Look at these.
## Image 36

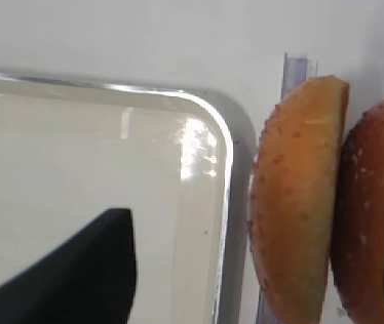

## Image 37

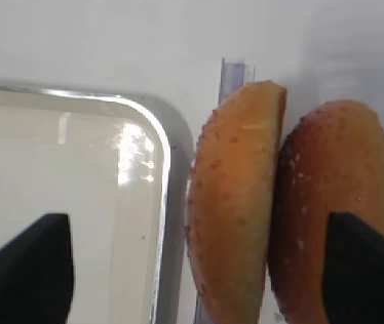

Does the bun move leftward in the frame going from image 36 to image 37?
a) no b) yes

b) yes

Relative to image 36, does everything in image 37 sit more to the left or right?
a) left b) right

a) left

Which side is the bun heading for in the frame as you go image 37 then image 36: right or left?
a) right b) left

a) right

